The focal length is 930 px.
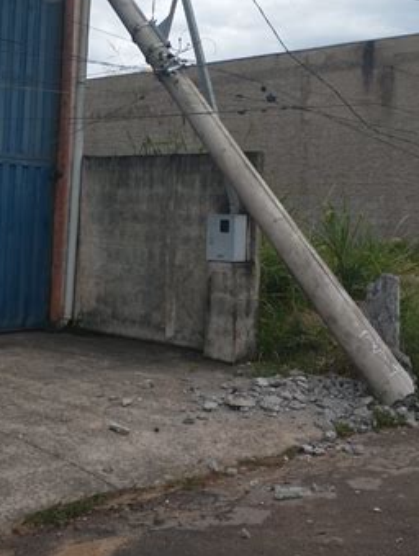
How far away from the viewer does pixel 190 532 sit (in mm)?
5412

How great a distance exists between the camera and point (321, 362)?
30.6 feet

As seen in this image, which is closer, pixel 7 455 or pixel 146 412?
pixel 7 455

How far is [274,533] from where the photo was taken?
5.44m

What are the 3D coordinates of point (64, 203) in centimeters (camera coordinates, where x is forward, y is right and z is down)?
(1161, -183, -94)

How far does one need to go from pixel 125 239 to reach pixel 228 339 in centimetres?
214

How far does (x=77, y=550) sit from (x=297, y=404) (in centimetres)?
349

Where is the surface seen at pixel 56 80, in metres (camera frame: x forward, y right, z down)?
(11.58, -1.95, -2.50)

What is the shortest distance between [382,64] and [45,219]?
12.5m

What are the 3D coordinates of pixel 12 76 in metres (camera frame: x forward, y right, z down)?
(11.07, -2.40, -2.45)

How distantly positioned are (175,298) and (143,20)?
3130mm

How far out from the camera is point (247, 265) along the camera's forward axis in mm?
9697

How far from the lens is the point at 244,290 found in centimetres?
974

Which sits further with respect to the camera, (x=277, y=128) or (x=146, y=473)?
(x=277, y=128)

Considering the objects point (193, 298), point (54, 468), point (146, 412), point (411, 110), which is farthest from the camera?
point (411, 110)

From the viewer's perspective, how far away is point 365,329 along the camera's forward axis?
8611 mm

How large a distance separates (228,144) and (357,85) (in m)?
13.5

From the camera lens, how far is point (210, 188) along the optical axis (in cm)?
1019

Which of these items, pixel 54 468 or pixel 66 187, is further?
pixel 66 187

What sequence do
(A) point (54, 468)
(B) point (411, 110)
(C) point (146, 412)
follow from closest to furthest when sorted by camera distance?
(A) point (54, 468), (C) point (146, 412), (B) point (411, 110)

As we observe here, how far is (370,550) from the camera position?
523cm

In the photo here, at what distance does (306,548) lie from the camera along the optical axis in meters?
5.20

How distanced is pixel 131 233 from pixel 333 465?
4.90 metres
